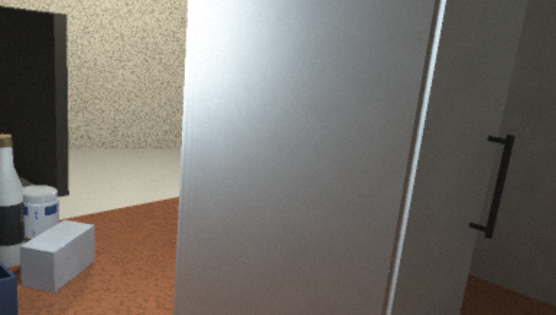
From the look of it, the box at column 57, row 256 is 0.952 m from the camera.
Relative to the camera, the bottle at column 5, row 205 sits at a depth of 1.004 m.
Checking the point at column 289, row 42 against the point at column 41, row 210, the farther from the camera turns out to be the point at column 41, row 210.
From the viewpoint of this photo, the point at column 31, row 279 is 0.960 m away.
